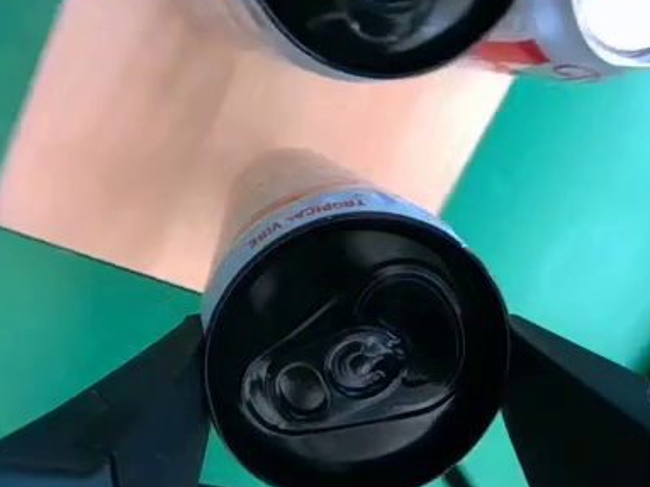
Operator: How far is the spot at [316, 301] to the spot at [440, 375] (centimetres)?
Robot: 2.6 centimetres
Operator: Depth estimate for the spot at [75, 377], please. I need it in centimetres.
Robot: 31.3 centimetres
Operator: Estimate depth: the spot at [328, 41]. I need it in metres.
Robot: 0.091 metres
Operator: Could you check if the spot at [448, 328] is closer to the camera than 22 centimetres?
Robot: Yes
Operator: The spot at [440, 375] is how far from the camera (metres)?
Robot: 0.097 metres
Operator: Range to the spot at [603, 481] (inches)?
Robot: 2.8 inches
